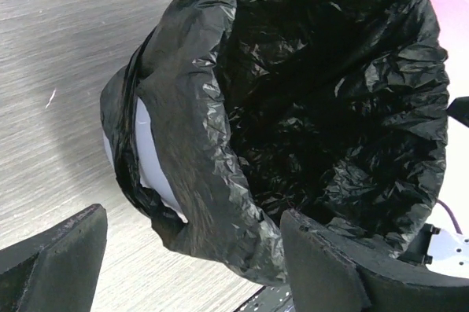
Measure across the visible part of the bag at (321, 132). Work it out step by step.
Physical span ≈ 28.4 cm
Edge pixels: (104, 132), (446, 132)
Apparent span = 446 − 104 = 342 px
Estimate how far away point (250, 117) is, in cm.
41.4
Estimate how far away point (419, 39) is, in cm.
27.0
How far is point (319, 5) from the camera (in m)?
0.294
